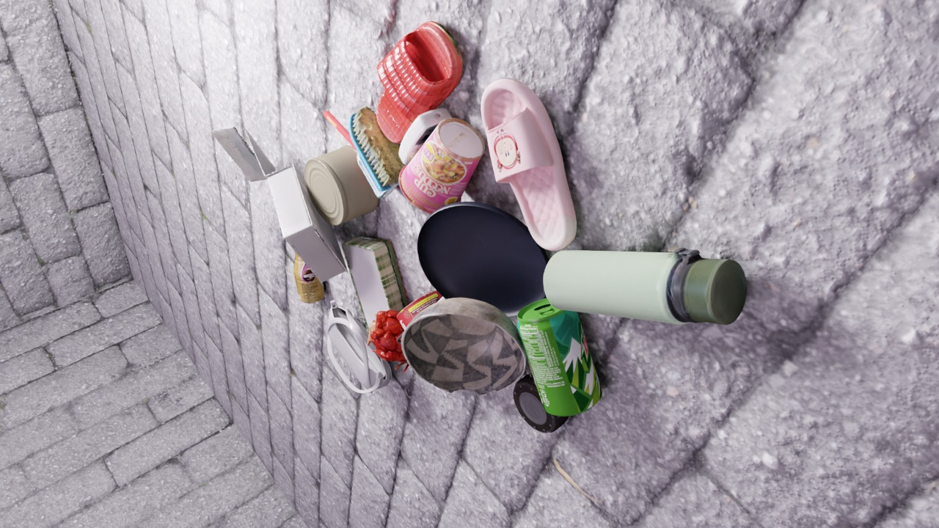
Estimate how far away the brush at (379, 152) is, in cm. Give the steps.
Edge pixels: (354, 113), (396, 187)
True size parallel to the image plane ≈ 13.7 cm
Size in pixels = √((396 − 354)² + (187 − 113)²) = 85 px
Focal length ≈ 670 px
Distance = focal length × true size ÷ size in pixels = 670 × 13.7 ÷ 85 = 108.0 cm
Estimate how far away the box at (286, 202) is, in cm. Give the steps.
Edge pixels: (234, 128), (335, 275)
True size parallel to the image plane ≈ 34.9 cm
Size in pixels = √((335 − 234)² + (275 − 128)²) = 178 px
Distance = focal length × true size ÷ size in pixels = 670 × 34.9 ÷ 178 = 131.4 cm
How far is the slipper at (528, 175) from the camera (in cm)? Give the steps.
Edge pixels: (507, 78), (548, 250)
True size parallel to the image plane ≈ 21.8 cm
Size in pixels = √((548 − 507)² + (250 − 78)²) = 177 px
Distance = focal length × true size ÷ size in pixels = 670 × 21.8 ÷ 177 = 82.5 cm
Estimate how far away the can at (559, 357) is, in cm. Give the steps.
Edge pixels: (541, 299), (577, 414)
True size parallel to the image plane ≈ 16.2 cm
Size in pixels = √((577 − 541)² + (414 − 299)²) = 121 px
Distance = focal length × true size ÷ size in pixels = 670 × 16.2 ÷ 121 = 89.7 cm
